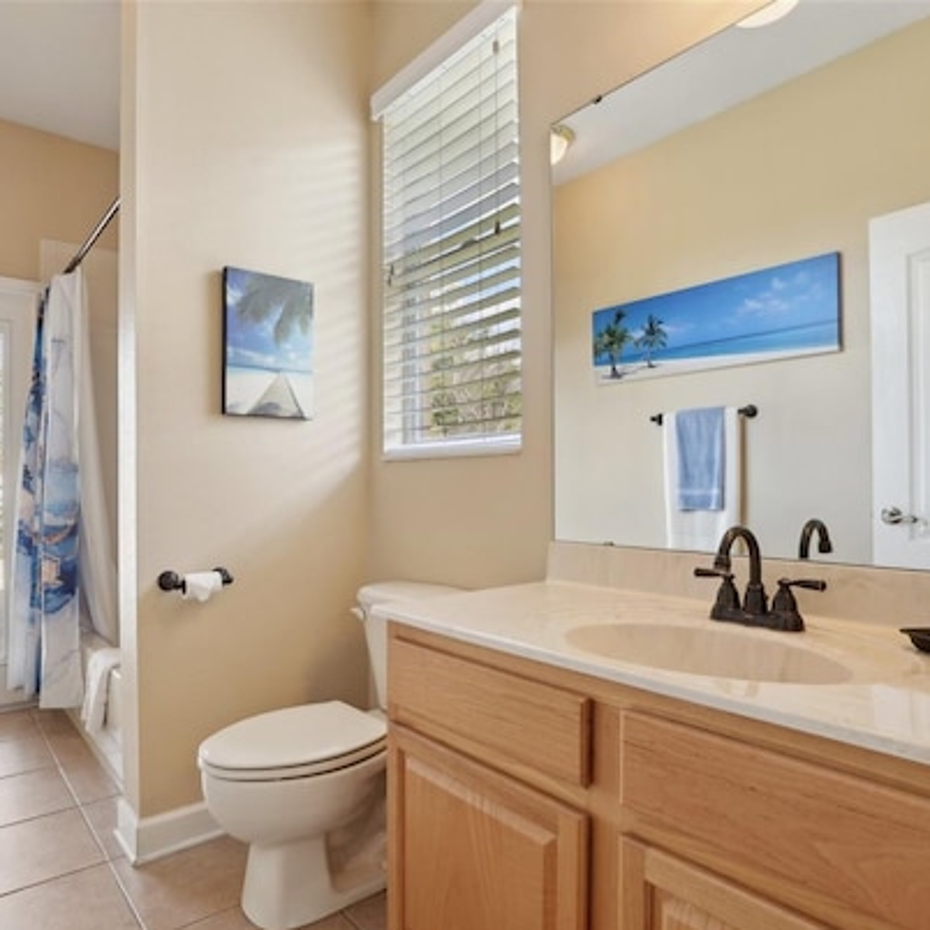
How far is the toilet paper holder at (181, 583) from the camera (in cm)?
184.3
